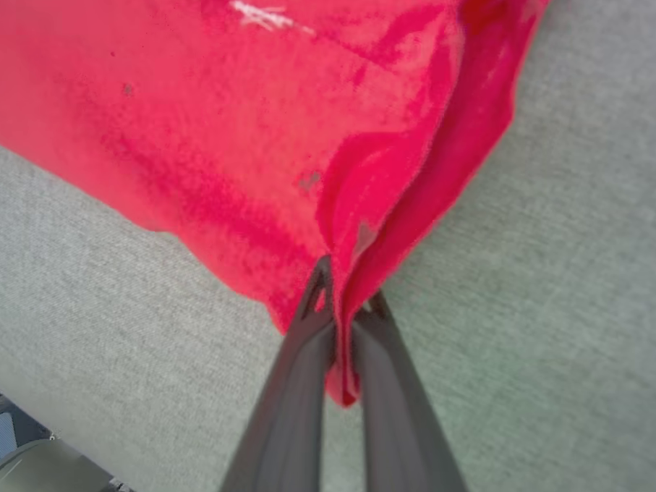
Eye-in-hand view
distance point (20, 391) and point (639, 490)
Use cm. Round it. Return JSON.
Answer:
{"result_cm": 26}
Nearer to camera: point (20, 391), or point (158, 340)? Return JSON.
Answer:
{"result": "point (158, 340)"}
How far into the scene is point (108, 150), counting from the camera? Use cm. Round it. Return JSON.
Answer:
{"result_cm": 12}
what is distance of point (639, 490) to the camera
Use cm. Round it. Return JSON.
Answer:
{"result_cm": 10}
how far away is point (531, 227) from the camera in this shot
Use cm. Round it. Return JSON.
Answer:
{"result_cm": 10}
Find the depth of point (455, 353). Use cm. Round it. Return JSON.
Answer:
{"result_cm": 11}
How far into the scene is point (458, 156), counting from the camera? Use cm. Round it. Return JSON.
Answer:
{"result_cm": 9}
